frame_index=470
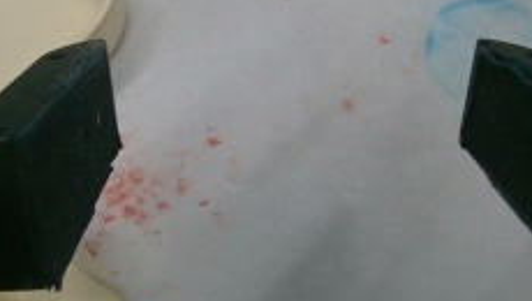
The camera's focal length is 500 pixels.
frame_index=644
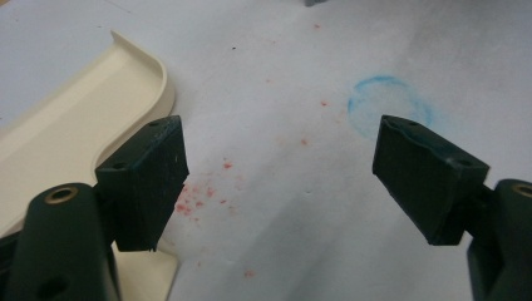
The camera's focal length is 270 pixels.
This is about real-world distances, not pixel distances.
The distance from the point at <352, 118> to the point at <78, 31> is 252 mm.
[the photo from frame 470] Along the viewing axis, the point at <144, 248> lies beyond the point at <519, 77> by 64 mm.
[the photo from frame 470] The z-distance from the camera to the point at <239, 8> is 188 mm.
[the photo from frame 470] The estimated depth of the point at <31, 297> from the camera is 148 mm.
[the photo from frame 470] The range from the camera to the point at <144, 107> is 174 mm.
